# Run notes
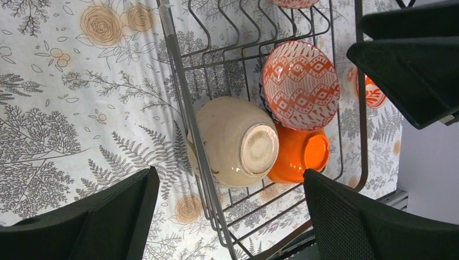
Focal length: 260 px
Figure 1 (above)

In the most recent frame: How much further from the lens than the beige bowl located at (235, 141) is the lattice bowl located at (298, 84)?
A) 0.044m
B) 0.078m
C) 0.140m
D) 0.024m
A
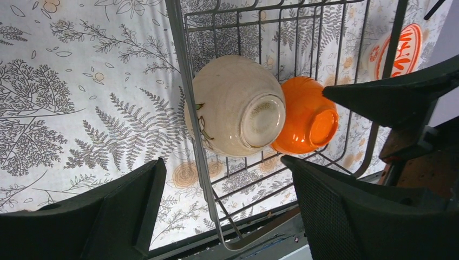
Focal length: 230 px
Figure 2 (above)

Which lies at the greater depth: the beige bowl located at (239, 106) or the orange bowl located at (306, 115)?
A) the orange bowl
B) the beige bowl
A
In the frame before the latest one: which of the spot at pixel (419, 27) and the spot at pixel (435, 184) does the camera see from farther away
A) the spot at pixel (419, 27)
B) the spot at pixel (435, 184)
B
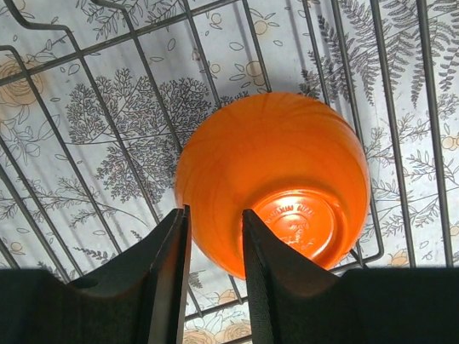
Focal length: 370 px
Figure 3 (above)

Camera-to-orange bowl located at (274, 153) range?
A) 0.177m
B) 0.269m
A
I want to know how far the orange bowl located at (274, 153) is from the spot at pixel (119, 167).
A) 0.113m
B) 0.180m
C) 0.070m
A
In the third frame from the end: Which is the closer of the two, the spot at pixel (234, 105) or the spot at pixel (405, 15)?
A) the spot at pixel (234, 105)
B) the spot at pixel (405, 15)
B
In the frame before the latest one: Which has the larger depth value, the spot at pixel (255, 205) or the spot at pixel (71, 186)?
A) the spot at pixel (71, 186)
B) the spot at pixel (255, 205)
B
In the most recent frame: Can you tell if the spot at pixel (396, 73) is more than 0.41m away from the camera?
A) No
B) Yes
A
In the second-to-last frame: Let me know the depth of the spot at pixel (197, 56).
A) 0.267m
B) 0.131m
A
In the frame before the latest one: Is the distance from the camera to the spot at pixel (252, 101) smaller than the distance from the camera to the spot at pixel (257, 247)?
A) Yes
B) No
A
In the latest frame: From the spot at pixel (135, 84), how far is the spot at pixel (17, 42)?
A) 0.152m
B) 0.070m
B
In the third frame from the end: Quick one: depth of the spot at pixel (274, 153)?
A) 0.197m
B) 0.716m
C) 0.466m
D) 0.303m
D
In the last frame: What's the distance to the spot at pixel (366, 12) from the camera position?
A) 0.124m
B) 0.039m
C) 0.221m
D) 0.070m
C
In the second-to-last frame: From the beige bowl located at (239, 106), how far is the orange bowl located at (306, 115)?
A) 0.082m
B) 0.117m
B
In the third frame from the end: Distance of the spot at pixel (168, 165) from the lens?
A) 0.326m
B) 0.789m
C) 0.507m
A
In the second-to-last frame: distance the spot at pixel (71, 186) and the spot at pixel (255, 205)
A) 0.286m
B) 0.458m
A
